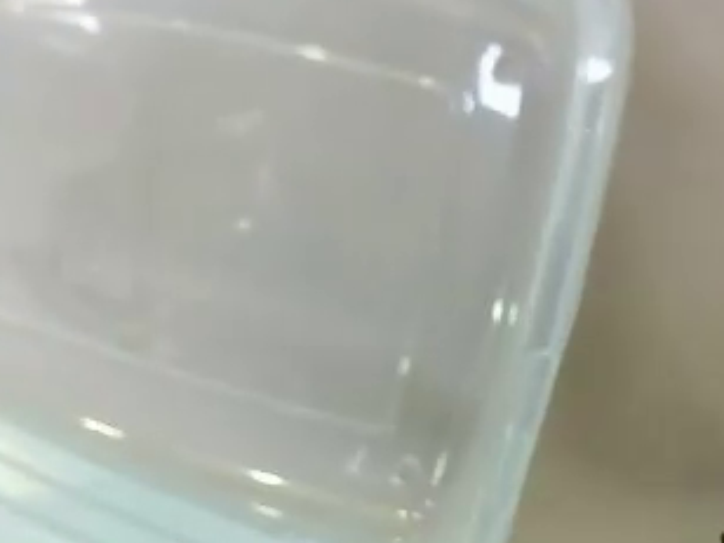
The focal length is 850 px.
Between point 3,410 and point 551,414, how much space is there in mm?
214

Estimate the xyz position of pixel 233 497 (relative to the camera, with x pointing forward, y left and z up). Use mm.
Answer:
(288, 46, -78)

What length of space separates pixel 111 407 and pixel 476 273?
144 millimetres

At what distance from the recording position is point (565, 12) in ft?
0.737

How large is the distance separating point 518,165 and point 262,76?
0.273 feet

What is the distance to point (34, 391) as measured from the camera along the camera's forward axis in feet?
1.021

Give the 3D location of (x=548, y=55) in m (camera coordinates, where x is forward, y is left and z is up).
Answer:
(0.228, -0.051, 0.061)

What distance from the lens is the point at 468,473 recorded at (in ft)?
0.843

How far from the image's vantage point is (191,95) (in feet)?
0.876

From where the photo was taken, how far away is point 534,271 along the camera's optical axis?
24.0cm

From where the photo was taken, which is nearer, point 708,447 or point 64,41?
point 708,447

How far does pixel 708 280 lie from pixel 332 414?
123 mm

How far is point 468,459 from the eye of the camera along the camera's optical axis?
0.840ft

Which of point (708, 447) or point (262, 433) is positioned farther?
point (262, 433)

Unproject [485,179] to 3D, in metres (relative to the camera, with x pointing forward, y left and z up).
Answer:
(0.240, -0.035, 0.026)

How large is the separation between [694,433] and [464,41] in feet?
0.431

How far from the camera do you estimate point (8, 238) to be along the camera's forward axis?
303 millimetres

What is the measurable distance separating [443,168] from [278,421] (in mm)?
99

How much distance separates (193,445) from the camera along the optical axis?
290 mm

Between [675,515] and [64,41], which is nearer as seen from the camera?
[675,515]

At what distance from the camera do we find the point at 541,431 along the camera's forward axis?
0.247 m
